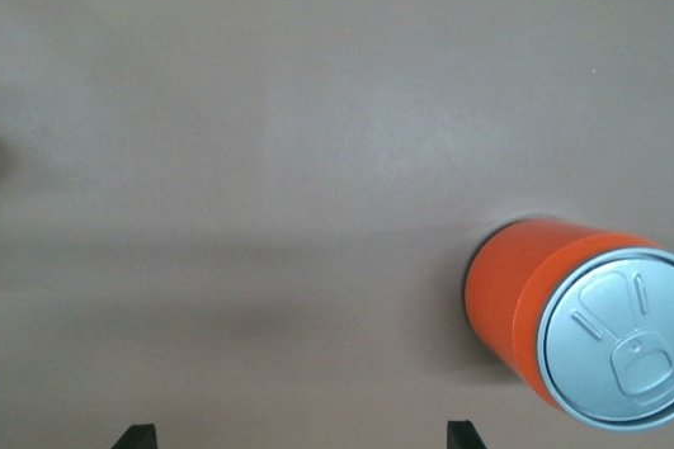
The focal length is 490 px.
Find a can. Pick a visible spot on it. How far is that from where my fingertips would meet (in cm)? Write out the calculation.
Where the fingertips would meet: at (303, 429), depth ≈ 16.4 cm
Can: at (607, 321), depth ≈ 42.1 cm
Ahead = object depth - fingertip depth = 42.1 - 16.4 = 25.7 cm
Right of the fingertips ≈ 24.5 cm
Down from the fingertips ≈ 0.2 cm
Total distance = √(ahead² + right² + down²) = √(25.7² + 24.5² + 0.2²) = 35.5 cm
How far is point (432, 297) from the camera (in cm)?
62.7
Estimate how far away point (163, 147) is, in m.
0.595
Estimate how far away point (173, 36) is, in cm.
57.5
